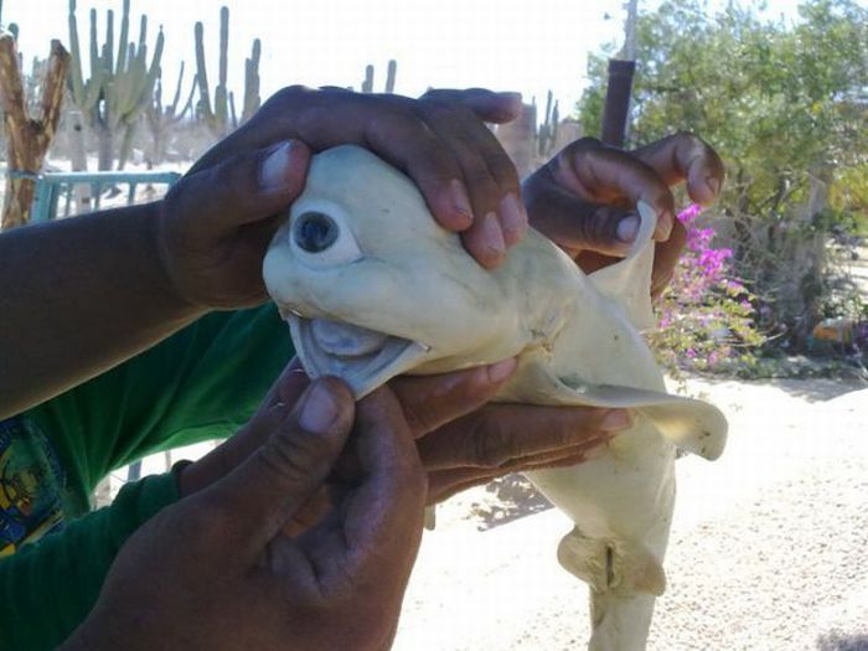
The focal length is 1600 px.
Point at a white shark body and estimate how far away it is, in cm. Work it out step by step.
Position in the image: (479, 316)
Edges: (308, 186), (672, 510)
Size in pixels = √((672 - 308)² + (510 - 186)²) = 487 px
True size ≈ 20.0 cm
Depth = focal length × true size / size in pixels = 1600 × 20.0 / 487 = 65.7 cm
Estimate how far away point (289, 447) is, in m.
0.577
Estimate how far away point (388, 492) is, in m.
0.583
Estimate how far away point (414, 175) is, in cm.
61.7
